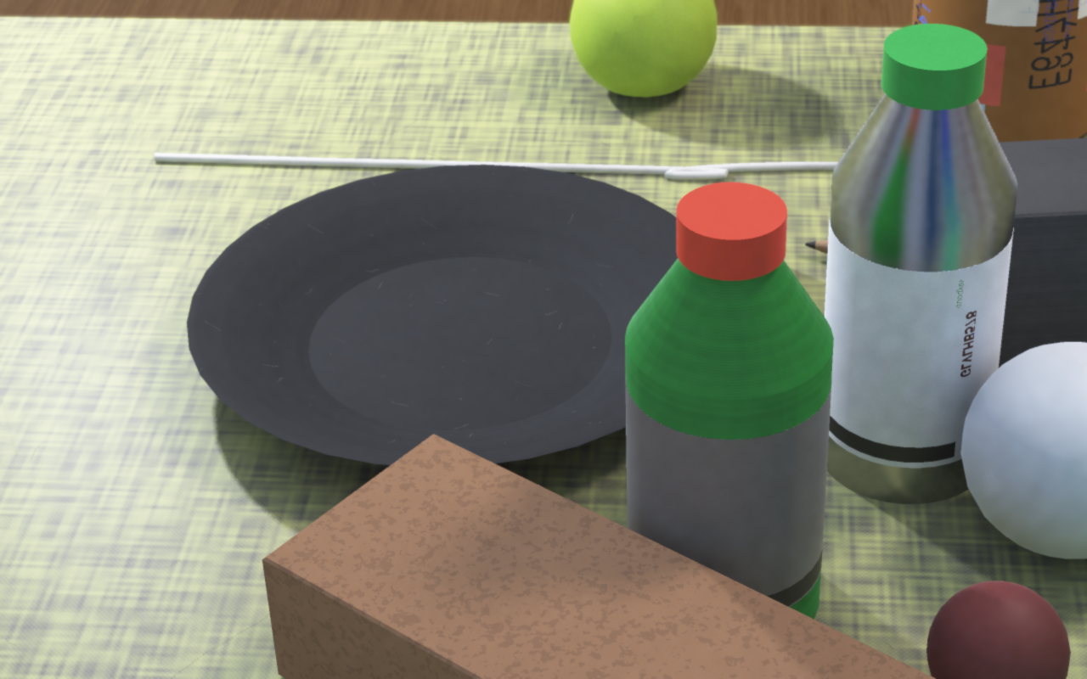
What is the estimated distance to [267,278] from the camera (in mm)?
788

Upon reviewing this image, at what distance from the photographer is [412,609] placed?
0.587 metres

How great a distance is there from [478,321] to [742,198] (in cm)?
21.1

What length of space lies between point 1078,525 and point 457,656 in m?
0.193

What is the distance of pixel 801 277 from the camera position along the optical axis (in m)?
0.802

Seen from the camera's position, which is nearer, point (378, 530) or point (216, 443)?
point (378, 530)

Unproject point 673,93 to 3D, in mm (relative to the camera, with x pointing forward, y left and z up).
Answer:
(923, -56, 106)

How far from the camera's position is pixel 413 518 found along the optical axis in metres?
0.620

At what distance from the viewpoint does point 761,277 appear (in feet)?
1.898

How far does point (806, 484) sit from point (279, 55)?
17.37 inches

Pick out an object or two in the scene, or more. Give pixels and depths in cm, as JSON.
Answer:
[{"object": "plate", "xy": [434, 312], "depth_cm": 78.3}]

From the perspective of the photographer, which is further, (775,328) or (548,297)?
(548,297)

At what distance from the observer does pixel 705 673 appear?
56.3 cm

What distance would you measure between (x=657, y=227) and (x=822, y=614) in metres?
0.200

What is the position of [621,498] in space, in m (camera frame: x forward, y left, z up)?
(0.697, -0.025, -0.052)

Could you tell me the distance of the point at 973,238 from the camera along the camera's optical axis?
635 millimetres

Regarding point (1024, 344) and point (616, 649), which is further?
point (1024, 344)

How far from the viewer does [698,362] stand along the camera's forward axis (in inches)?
22.85
